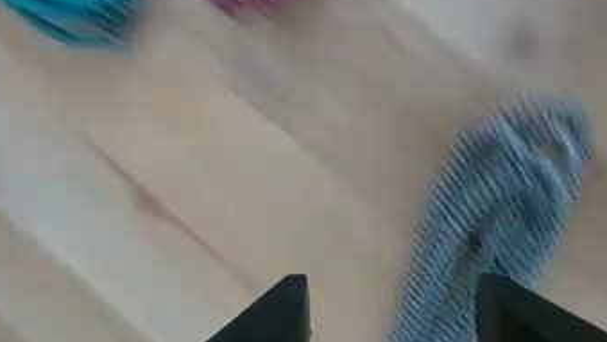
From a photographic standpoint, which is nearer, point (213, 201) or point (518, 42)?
point (518, 42)

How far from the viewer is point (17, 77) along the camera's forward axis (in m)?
0.196

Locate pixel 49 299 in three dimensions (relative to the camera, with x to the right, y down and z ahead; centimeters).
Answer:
(-9.1, 4.6, 21.3)

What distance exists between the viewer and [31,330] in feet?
0.726

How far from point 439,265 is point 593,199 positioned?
4.0 centimetres

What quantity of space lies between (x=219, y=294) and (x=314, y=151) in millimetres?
57

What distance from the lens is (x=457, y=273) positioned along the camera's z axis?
0.469 ft

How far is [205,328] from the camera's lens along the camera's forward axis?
0.184m

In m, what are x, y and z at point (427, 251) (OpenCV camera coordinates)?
(0.031, 0.020, 0.146)

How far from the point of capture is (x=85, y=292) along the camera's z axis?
20.4cm

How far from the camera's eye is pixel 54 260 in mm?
207

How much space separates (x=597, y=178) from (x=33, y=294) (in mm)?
192

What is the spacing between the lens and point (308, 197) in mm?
158

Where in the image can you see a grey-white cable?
[496, 210]

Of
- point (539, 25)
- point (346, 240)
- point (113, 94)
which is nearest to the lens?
point (539, 25)

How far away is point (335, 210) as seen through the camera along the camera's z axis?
155mm

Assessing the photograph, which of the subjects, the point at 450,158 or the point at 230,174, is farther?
the point at 230,174

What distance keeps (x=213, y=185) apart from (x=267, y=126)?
0.084ft
